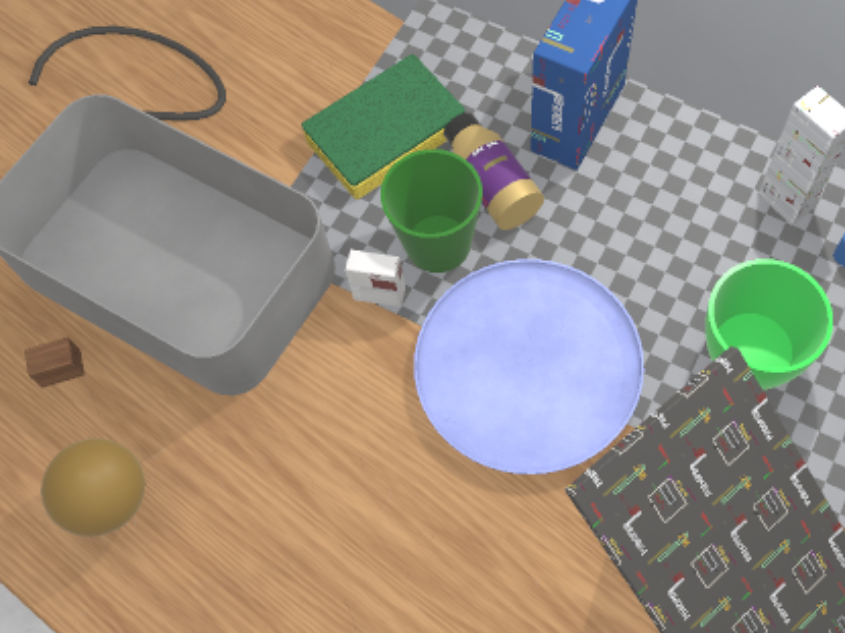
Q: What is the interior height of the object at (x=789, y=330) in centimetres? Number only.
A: 6
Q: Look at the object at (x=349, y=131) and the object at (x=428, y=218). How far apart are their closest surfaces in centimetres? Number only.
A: 4
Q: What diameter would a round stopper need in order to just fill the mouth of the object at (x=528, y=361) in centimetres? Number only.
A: 17
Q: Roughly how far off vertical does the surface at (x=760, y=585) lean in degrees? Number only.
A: 53
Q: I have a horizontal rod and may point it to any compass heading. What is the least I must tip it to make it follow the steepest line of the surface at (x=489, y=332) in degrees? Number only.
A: 0
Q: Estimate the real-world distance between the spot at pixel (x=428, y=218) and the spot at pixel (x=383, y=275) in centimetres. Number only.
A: 9
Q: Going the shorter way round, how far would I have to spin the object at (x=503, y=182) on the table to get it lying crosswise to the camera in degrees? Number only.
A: 60
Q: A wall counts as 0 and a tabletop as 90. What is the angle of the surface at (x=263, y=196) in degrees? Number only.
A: 0
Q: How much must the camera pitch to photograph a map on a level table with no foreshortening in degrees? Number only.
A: 24
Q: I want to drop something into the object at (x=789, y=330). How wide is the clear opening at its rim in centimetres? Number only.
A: 8
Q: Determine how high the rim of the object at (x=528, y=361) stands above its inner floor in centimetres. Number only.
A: 1
